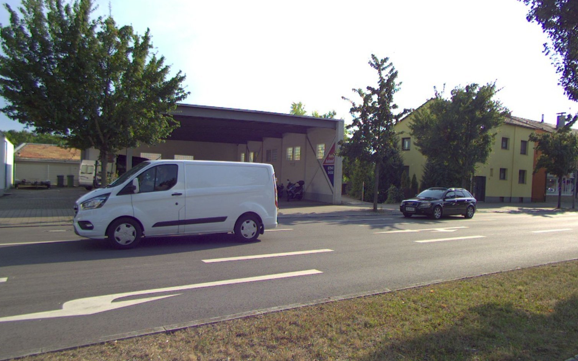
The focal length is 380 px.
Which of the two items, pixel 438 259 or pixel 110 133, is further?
pixel 110 133

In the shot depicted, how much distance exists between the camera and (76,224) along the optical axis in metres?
11.1

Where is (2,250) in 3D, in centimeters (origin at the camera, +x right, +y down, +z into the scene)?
(-552, 130, 690)

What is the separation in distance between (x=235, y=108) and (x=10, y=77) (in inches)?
415

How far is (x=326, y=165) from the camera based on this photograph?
25045 mm

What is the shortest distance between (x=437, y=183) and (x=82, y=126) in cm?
2691

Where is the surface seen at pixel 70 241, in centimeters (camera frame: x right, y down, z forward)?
(-491, 133, 816)

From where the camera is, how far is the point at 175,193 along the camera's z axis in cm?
843

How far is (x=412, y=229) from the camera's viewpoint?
12.1 meters

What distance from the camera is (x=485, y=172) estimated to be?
114 ft

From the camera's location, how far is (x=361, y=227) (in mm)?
12259

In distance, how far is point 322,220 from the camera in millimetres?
14292

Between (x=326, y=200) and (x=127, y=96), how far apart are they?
554 inches

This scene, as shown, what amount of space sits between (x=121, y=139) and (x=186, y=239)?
6949 millimetres

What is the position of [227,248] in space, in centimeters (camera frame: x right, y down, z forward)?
(-134, 142, 810)

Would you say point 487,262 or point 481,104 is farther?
point 481,104

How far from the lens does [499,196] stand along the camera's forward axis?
36.5 meters

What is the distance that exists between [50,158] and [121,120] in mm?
26622

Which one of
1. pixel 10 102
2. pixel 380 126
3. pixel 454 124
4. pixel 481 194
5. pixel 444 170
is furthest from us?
pixel 481 194

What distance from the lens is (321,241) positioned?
30.7 feet

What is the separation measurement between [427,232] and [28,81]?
13278mm

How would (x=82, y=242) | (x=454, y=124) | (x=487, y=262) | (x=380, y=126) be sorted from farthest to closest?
(x=454, y=124) > (x=380, y=126) > (x=82, y=242) > (x=487, y=262)
